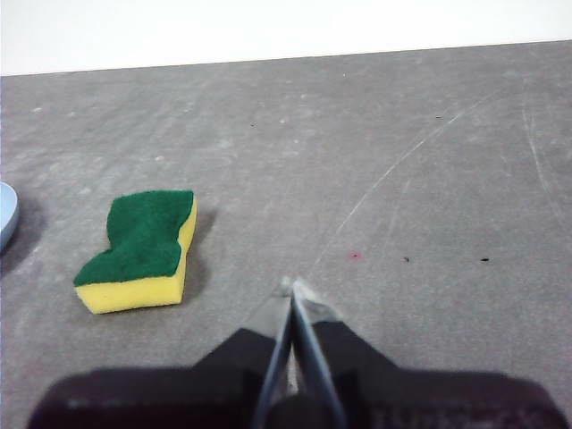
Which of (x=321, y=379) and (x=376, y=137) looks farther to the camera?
(x=376, y=137)

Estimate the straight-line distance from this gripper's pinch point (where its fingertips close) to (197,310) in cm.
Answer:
15.9

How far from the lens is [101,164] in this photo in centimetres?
46.1

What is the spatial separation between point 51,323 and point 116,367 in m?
0.069

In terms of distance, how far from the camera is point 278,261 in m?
0.304

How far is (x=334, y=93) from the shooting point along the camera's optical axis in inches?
22.64

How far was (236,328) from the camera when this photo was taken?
258 millimetres

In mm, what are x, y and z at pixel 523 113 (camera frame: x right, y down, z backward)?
(263, -114, -463)

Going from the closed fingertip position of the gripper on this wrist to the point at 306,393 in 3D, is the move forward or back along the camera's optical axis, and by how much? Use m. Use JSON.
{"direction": "back", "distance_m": 0.029}

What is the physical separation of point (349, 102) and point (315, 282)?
33.0cm

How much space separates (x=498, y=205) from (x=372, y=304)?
0.496 feet

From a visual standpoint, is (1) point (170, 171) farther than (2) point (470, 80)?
No

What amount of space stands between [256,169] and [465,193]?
0.664 feet

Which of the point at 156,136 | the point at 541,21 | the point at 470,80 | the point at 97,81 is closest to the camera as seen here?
the point at 156,136

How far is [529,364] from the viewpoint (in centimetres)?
22.0

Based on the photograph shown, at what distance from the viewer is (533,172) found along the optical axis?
36.5 cm

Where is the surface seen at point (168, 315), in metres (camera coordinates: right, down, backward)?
(-0.084, 0.069, -0.272)

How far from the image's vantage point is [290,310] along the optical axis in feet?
0.365

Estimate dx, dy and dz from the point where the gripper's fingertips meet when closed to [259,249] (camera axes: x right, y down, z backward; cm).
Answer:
(-2.6, 0.3, -18.3)

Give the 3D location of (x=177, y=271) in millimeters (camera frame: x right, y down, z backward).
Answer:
(-77, 38, -268)

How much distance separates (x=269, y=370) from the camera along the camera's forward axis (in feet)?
0.273

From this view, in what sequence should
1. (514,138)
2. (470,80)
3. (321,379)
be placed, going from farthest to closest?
(470,80) → (514,138) → (321,379)

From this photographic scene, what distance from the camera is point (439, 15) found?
66.6 cm

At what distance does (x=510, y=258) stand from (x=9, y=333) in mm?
347

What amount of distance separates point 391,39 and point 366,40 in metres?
0.042

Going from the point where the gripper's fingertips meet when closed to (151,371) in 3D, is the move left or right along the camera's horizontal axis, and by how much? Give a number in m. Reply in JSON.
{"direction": "left", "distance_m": 0.020}

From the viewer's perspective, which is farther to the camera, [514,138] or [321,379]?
[514,138]
